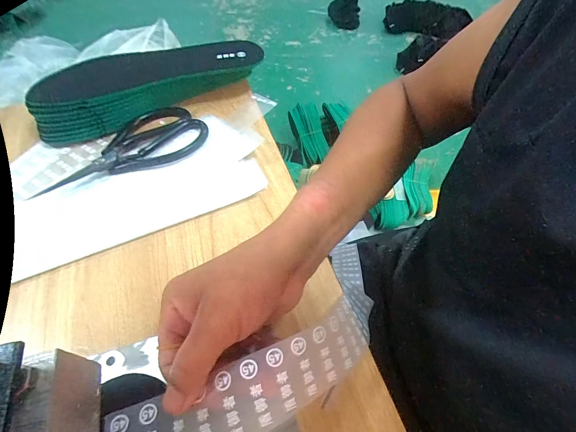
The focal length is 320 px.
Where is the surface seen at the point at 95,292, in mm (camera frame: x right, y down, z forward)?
(-169, 67, 276)

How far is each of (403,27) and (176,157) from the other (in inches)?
74.72

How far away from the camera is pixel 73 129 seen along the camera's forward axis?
1.210 feet

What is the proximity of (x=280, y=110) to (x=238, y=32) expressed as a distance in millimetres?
609

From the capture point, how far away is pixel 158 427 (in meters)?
0.18

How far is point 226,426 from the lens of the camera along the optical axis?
0.570ft

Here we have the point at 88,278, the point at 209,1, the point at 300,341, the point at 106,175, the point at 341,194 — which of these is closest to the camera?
the point at 300,341

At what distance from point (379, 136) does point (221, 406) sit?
0.25 meters

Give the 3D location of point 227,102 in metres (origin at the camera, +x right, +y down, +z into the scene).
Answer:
(-0.081, -0.152, 0.421)

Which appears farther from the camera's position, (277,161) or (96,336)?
(277,161)

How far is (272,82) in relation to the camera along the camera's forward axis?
4.986ft

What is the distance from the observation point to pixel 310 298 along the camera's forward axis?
0.27 metres

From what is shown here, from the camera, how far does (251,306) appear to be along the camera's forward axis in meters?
0.18

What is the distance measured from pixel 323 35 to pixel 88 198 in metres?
1.76

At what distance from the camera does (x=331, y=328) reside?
0.21m

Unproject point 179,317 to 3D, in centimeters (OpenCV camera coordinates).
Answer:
(-6.6, 6.2, 19.2)

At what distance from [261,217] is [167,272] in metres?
0.10

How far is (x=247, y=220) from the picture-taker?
314 mm

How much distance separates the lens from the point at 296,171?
3.309 feet

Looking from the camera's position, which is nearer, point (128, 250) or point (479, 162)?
point (479, 162)

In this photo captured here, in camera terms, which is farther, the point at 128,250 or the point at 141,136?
the point at 141,136

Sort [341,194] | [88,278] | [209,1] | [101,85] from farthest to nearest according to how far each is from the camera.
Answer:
[209,1], [101,85], [88,278], [341,194]

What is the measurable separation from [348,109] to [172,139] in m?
1.15
